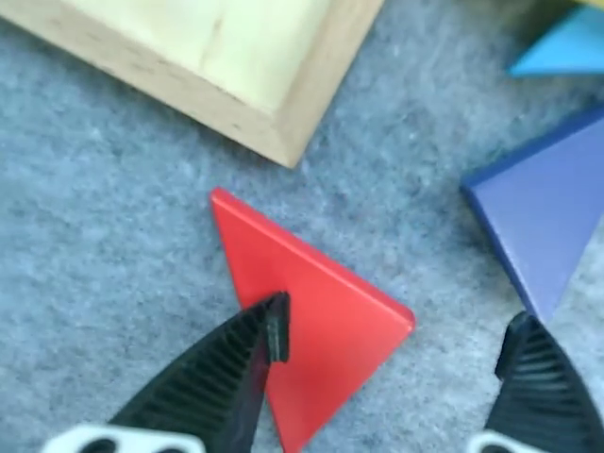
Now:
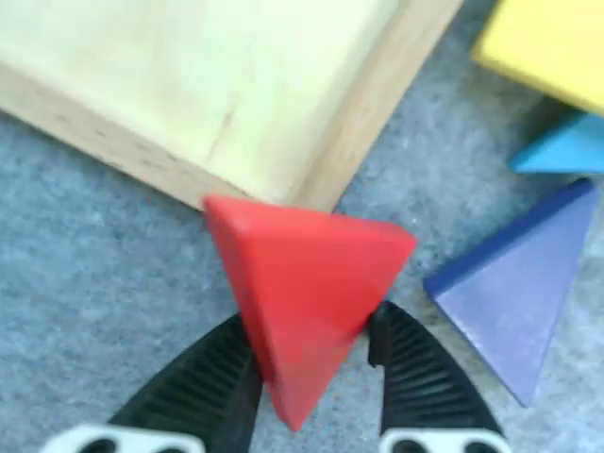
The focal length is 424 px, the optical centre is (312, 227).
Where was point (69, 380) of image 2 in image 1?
[75, 302]
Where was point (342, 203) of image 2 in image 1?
[335, 114]
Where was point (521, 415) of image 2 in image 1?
hidden
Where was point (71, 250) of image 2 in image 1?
[72, 167]
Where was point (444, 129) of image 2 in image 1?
[437, 34]
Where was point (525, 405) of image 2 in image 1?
hidden
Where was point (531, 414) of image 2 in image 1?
hidden
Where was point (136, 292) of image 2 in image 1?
[136, 210]
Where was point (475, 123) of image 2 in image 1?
[469, 26]
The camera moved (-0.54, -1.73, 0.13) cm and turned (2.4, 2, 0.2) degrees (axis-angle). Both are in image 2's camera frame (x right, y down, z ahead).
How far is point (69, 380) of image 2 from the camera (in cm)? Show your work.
Same point in image 1: (75, 302)
Lens distortion: small
Without the rotation = (75, 302) rotated by (-2.4, -2, -0.2) degrees = (53, 323)
Shift in y = 323 − 380 = -57 px
Pixels from centre = 323 − 227 = 96 px
Depth = (focal length × move down − pixels from centre × move ahead) / shift = (424 × (-1.73) − 96 × 0.13) / (-57) = (-733.52 − 12.48) / (-57) = -746 / (-57) = 13.1 cm
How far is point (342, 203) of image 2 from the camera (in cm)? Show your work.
Same point in image 1: (335, 114)
Lens distortion: small
Without the rotation = (335, 114) rotated by (-2.4, -2, -0.2) degrees = (320, 133)
Shift in y = 133 − 203 = -70 px
Pixels from centre = 133 − 227 = -94 px
Depth = (focal length × move down − pixels from centre × move ahead) / shift = (424 × (-1.73) − (-94) × 0.13) / (-70) = (-733.52 − (-12.22)) / (-70) = -721.3 / (-70) = 10.3 cm
